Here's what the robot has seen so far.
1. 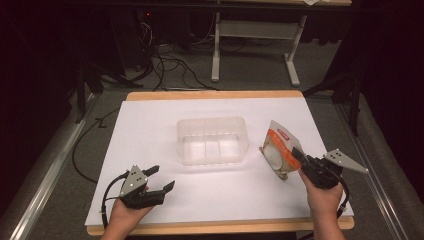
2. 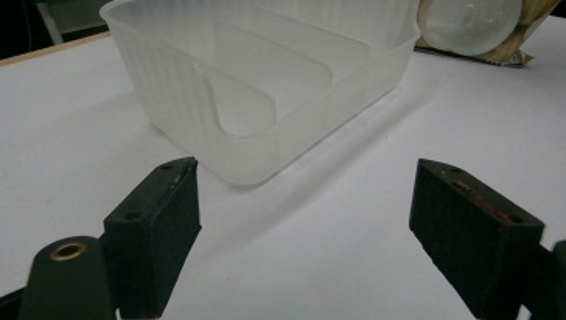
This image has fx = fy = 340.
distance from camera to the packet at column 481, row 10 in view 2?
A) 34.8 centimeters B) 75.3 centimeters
A
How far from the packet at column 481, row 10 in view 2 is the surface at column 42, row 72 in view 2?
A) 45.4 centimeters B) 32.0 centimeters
A
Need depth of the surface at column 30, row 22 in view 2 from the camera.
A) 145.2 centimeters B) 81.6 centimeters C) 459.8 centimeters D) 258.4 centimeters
A
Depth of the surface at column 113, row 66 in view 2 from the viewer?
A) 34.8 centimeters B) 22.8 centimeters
A
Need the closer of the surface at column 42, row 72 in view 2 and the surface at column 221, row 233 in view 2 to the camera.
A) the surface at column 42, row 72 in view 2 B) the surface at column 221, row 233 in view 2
B
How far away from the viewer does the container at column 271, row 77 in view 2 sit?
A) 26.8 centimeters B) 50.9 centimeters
A
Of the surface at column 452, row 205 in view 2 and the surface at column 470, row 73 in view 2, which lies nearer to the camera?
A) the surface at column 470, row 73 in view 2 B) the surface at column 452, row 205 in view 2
B
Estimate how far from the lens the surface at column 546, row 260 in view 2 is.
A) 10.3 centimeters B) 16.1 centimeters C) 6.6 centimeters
C
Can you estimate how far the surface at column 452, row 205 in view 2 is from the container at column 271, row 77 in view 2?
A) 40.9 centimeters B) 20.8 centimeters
B
